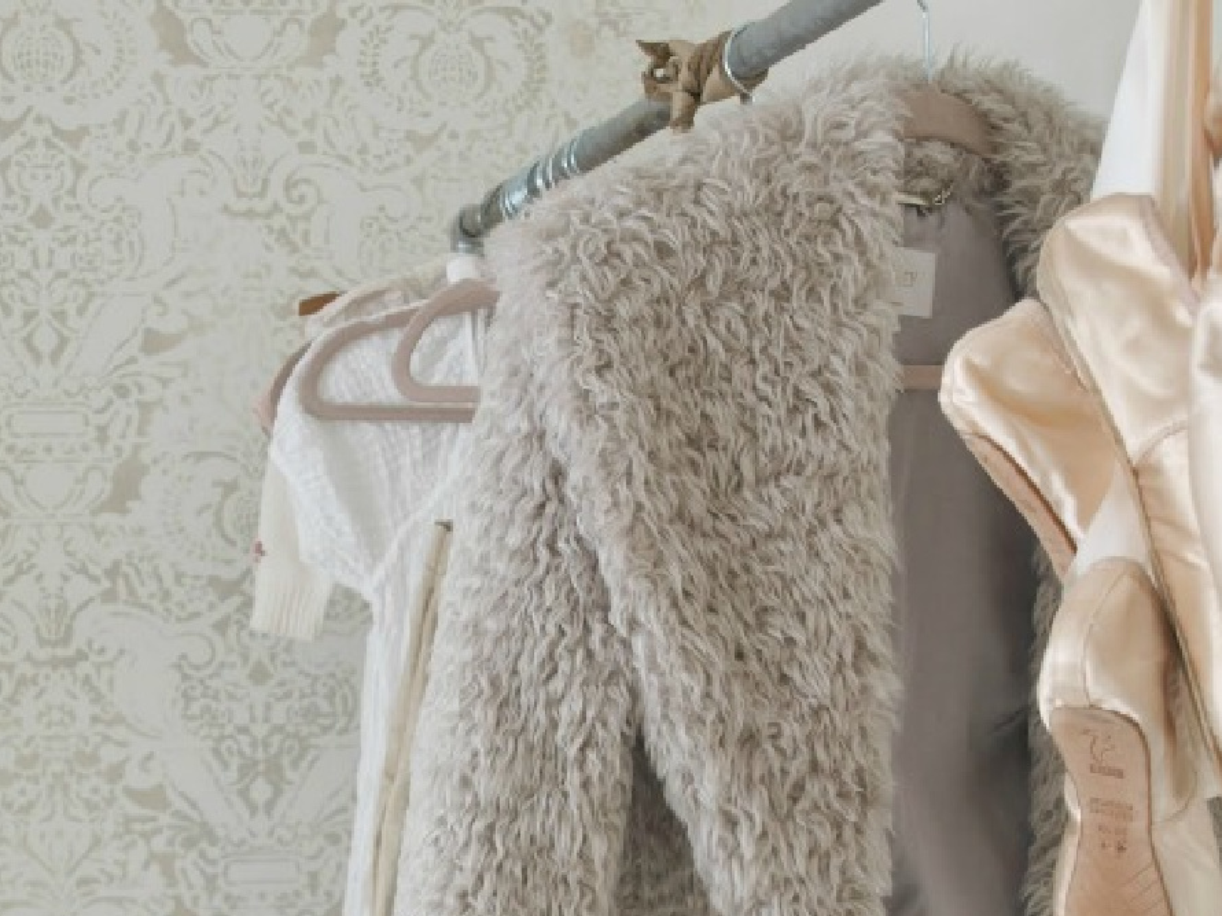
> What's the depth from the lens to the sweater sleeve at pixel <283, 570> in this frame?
It's 137.9 cm away.
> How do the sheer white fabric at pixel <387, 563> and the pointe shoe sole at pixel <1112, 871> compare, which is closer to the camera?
That would be the pointe shoe sole.
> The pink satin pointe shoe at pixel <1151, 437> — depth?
Around 83.9 cm.
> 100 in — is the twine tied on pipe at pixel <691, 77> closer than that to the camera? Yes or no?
yes
